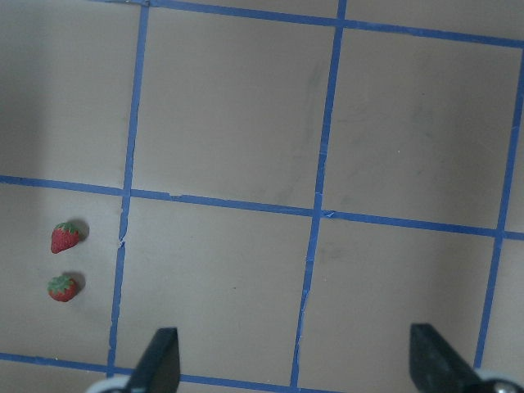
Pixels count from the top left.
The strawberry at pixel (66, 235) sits 461 mm from the camera.
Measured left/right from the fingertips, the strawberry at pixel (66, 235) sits 254 mm left.
